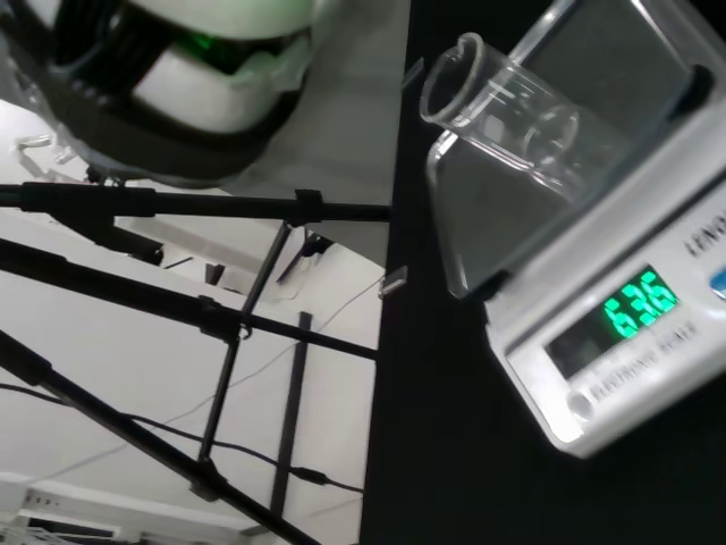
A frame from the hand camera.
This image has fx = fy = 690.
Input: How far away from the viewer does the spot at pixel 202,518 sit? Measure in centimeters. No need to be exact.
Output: Roughly 231 centimeters from the viewpoint.
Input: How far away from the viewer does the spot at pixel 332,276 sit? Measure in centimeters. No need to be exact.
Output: Roughly 276 centimeters from the viewpoint.
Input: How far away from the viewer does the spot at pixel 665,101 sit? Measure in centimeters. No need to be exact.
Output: Roughly 35 centimeters from the viewpoint.
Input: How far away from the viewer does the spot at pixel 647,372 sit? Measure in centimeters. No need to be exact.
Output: Roughly 35 centimeters from the viewpoint.
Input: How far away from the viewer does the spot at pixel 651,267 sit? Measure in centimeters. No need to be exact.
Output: Roughly 35 centimeters from the viewpoint.
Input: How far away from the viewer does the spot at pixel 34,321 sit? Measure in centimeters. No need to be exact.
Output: Roughly 225 centimeters from the viewpoint.
